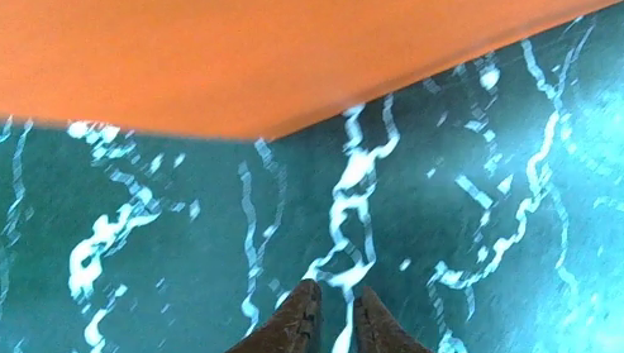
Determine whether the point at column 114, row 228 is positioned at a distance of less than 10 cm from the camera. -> No
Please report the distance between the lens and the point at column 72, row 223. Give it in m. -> Around 0.273 m
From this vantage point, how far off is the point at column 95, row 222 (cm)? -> Around 26.9 cm
